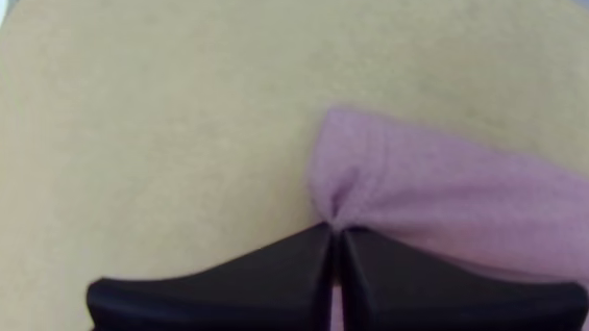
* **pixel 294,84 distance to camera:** 17 cm
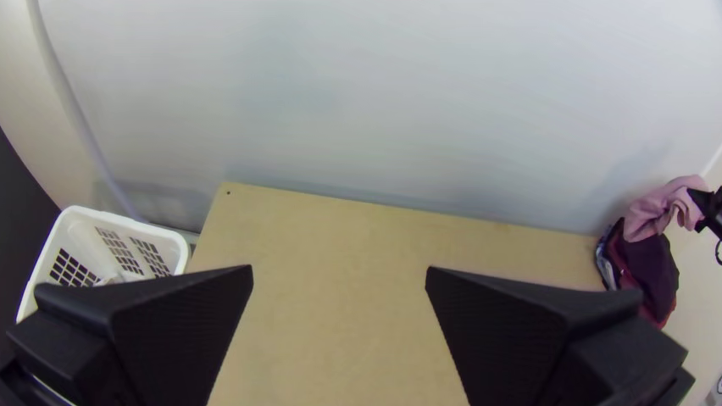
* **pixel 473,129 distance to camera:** 48 cm
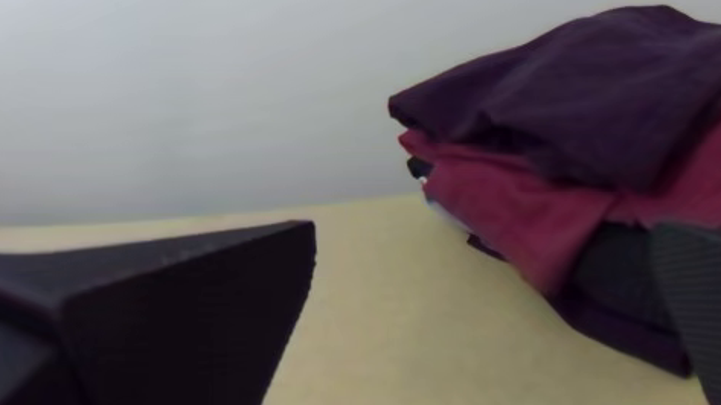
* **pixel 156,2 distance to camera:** 64 cm
